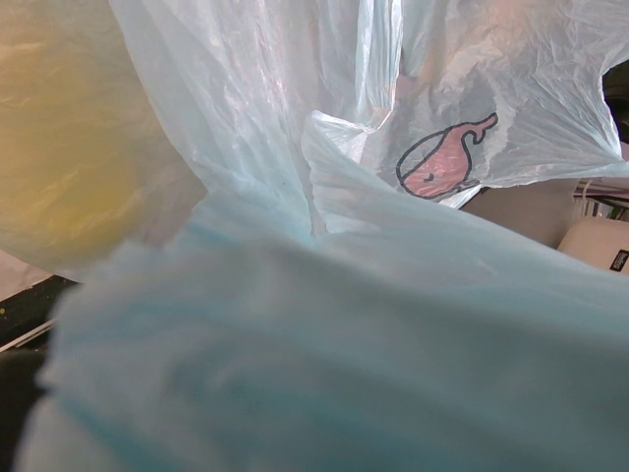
Is the spot at (591, 183) less than 16 inches away from where the picture was taken? Yes or no?
no

Need depth of the spot at (467, 76) from the camera.
9 inches

How far does the spot at (370, 112) lie from the point of view of this shot?
9 inches

farther from camera: the spot at (427, 186) than the spot at (16, 53)? Yes or no?
yes

Quick one: depth of the spot at (73, 199)?
7 inches

Where along the depth axis is the spot at (68, 78), counting from the camera?
7 inches

